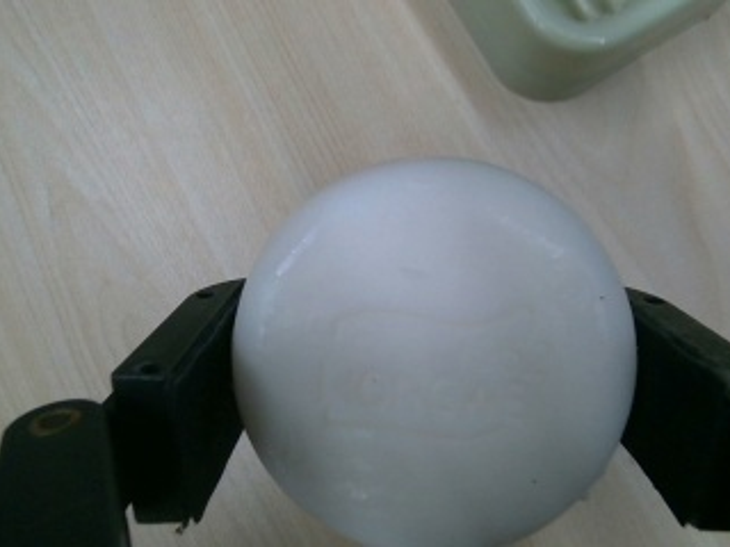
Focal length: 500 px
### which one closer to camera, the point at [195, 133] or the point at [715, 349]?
the point at [715, 349]

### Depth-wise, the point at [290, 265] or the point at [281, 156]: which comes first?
the point at [290, 265]

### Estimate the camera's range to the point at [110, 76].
6.5 inches

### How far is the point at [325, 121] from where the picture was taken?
6.4 inches

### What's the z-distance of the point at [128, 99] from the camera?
6.5 inches

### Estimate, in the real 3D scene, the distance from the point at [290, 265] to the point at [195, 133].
4.5 inches

